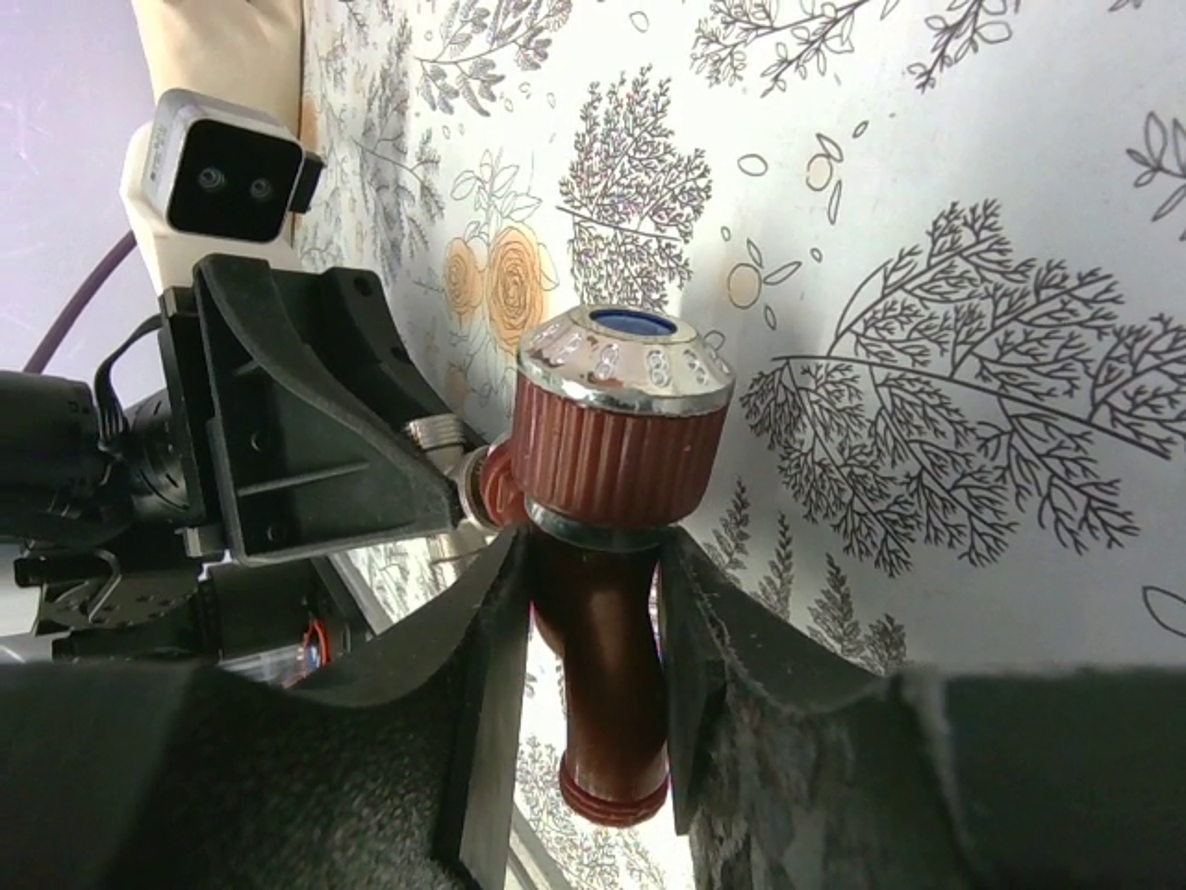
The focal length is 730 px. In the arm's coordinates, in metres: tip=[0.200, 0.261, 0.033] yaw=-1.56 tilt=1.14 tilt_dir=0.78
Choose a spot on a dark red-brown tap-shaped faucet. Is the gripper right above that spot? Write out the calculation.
Dark red-brown tap-shaped faucet: pixel (606, 455)
Spot straight below the gripper: (691, 526)
Error right in the image ≈ 0.030 m (measured parallel to the ground, though from here the point appears left of the landing spot)
Error up in the image ≈ 0.024 m
Image right, in the arm's axes = (cos(yaw), sin(yaw)) = (cos(-1.56), sin(-1.56)) = (0.011, -1.000)
Image up, in the arm's axes = (-sin(yaw), cos(yaw)) = (1.000, 0.011)
Move = error right × image right + error up × image up = 0.030 × (0.011, -1.000) + 0.024 × (1.000, 0.011) = (0.024, -0.030) m
Target = tip + move = (0.200, 0.261) + (0.024, -0.030) = (0.224, 0.231) m
Distance to move = √(0.024² + (-0.030)²) = 0.038 m
Lined up (within 0.02 m)? 0.038 ≥ 0.02, so no
